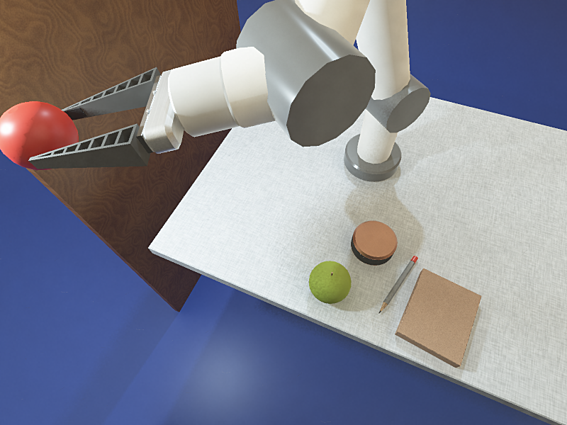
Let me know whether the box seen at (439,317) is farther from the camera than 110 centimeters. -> no
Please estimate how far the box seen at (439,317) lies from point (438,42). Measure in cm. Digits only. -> 203.8
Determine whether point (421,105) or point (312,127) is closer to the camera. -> point (312,127)
